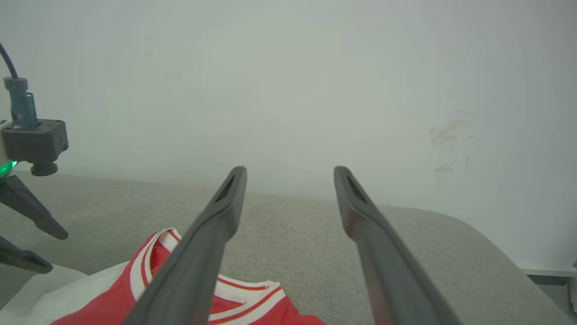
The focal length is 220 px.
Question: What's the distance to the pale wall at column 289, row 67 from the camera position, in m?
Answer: around 0.504 m

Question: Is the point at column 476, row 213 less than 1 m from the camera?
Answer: yes

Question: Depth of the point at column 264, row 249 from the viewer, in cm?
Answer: around 28.4 cm

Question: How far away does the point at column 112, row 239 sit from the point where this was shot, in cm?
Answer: around 27.8 cm

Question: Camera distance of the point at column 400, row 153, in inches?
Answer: around 21.6 in

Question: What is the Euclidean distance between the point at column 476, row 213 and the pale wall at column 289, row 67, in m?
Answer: around 0.636 m

